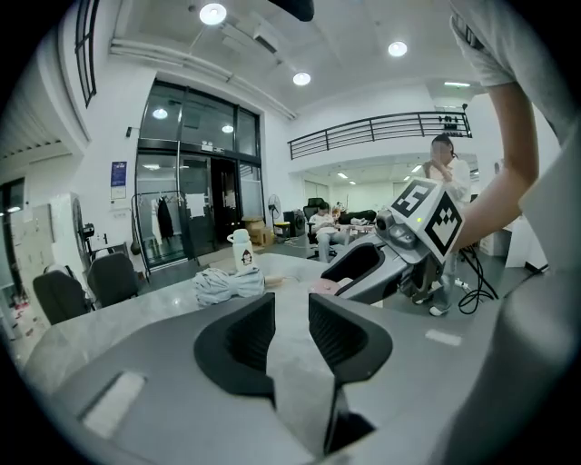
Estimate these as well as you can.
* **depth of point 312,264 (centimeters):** 60
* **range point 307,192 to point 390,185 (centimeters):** 426
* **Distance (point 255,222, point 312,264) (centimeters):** 326
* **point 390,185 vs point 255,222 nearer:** point 255,222
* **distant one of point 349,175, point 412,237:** point 349,175
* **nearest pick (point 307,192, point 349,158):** point 349,158
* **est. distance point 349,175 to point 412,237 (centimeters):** 651
